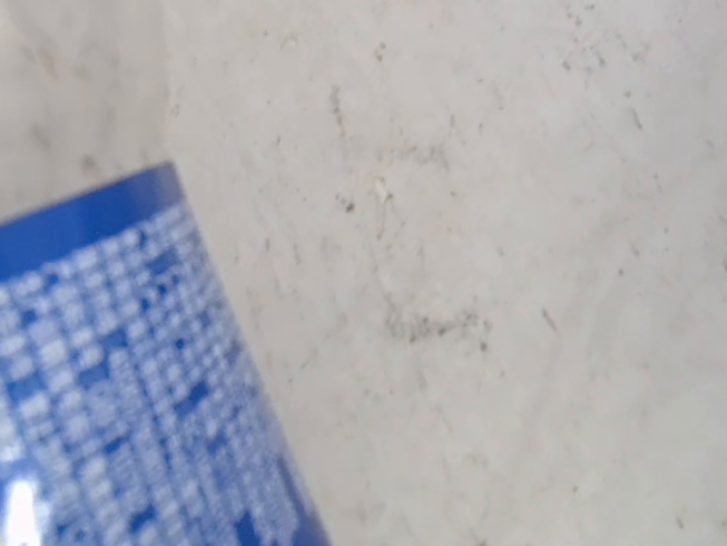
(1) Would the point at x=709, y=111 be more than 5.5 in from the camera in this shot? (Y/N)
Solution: Y
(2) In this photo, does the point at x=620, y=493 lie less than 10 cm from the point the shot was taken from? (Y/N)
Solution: N
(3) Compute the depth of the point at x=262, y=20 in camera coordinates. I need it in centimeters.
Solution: 15.3 cm
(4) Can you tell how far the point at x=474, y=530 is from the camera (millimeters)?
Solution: 140 mm
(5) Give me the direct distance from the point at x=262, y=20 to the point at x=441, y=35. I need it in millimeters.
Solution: 42 mm
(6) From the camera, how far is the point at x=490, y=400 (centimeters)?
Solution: 15.1 cm
